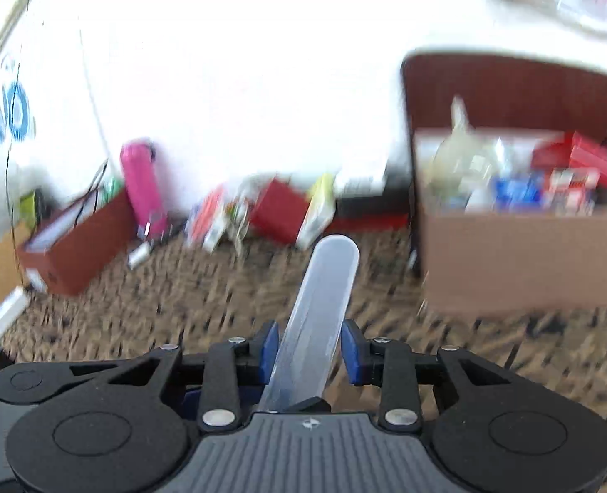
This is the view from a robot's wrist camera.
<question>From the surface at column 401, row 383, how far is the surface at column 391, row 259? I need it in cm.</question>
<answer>The distance is about 31.0cm.</answer>
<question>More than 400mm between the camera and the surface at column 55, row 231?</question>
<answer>Yes</answer>
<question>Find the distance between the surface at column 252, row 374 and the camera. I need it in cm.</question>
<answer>It's 9.1cm away.</answer>
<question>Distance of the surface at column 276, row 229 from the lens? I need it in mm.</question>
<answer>It's about 425mm away.</answer>
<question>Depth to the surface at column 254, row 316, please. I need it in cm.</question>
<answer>I'd estimate 33.0cm.</answer>
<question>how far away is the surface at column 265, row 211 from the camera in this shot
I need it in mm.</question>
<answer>421mm from the camera.</answer>
